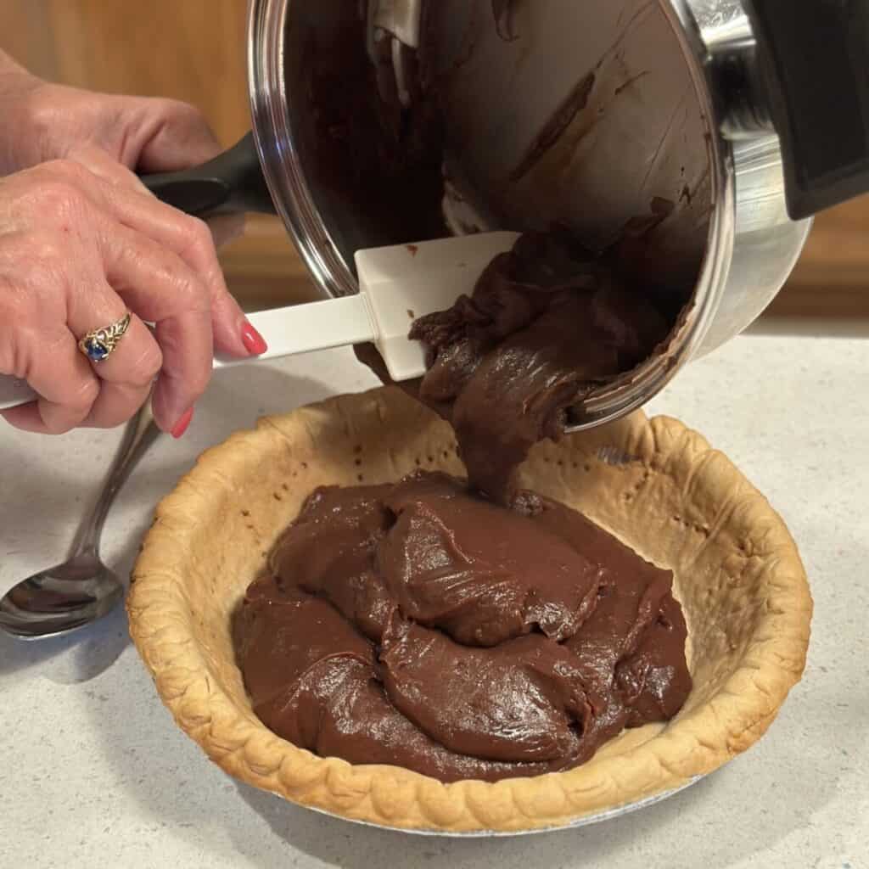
**Question:** Check the length of the ring with blue stone.
A. 1.8 cm
B. 0.8 cm
C. 0.2 cm
D. 0.4 cm
**Answer:** A

**Question:** Measure how far the black pan handle at pixel 216,185 and the spoon handle at pixel 117,478 are from each other.
A. 13.2 cm
B. 8.1 cm
**Answer:** A

